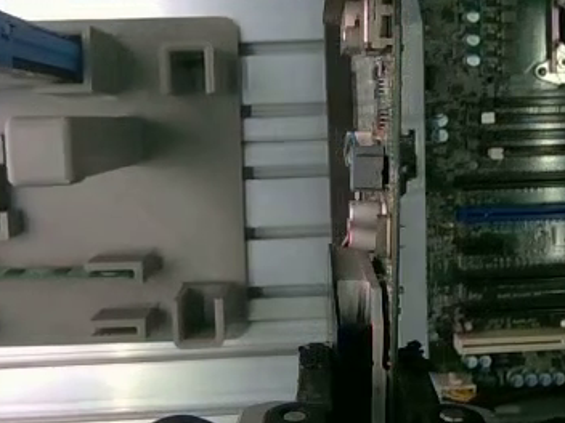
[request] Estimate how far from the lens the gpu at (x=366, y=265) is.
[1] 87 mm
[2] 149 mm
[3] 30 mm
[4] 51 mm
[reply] [2]
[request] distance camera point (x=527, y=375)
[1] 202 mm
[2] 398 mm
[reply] [2]
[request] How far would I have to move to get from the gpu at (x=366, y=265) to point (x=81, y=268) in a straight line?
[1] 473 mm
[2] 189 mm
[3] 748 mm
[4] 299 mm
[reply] [4]
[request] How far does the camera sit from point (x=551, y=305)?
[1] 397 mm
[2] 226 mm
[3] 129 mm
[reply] [1]
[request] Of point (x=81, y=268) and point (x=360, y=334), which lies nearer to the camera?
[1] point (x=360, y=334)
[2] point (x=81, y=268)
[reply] [1]
